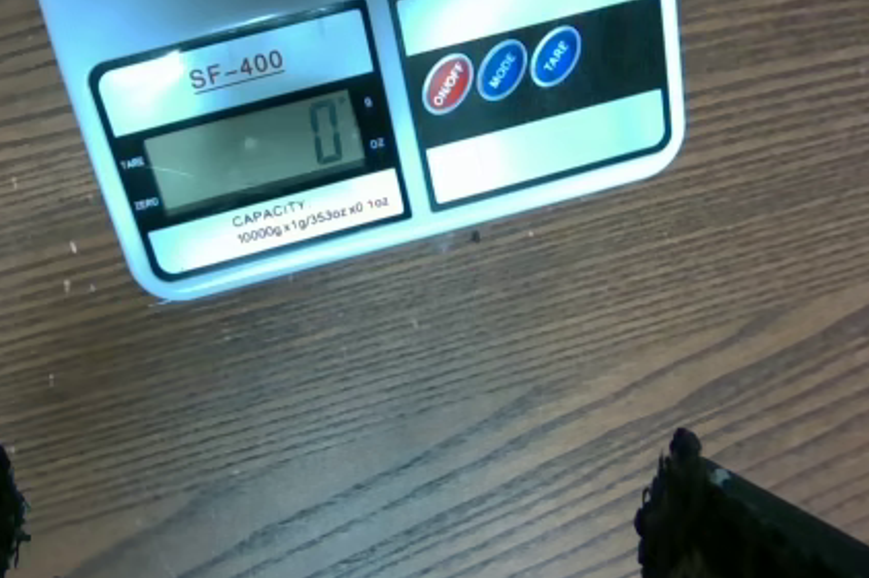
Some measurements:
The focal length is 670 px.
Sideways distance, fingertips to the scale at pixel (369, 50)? Right by 0.6 centimetres
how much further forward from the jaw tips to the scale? Roughly 9.6 centimetres
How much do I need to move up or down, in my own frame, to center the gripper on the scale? Up by 4.4 centimetres
